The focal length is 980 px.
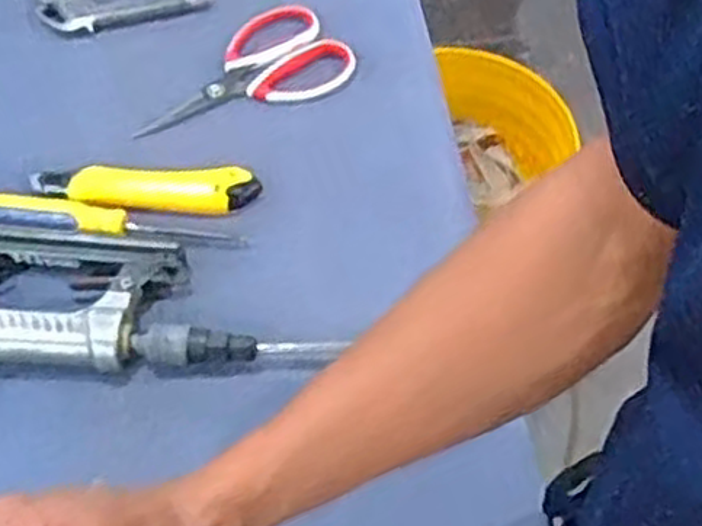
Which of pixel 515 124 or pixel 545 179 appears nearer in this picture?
pixel 545 179

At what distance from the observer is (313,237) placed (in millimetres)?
751

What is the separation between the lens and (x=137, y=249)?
2.363 ft

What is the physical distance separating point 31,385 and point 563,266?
409mm

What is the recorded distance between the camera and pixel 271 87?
82.9 cm

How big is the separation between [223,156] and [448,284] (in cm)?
38.8

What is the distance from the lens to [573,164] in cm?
41.1

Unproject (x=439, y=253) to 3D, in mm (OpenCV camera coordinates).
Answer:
(69, -7, 754)

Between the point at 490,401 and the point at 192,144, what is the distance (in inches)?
17.03

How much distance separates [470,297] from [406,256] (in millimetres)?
324

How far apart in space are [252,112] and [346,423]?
17.25 inches

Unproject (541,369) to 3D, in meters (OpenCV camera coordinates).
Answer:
(0.084, 0.047, 0.426)

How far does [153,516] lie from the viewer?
0.413m

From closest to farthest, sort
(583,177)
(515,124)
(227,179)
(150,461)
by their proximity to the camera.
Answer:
(583,177) < (150,461) < (227,179) < (515,124)

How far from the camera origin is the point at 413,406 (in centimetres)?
42.9

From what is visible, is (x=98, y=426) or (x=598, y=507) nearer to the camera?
(x=598, y=507)

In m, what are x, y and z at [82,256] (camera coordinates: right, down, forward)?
(-0.190, -0.004, 0.716)

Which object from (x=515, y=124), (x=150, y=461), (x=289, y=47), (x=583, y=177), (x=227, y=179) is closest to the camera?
(x=583, y=177)

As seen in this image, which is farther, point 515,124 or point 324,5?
point 515,124

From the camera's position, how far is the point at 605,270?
0.412 metres

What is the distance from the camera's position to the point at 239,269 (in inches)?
28.78

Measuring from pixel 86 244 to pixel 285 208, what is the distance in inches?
5.84

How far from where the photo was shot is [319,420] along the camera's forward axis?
430 mm
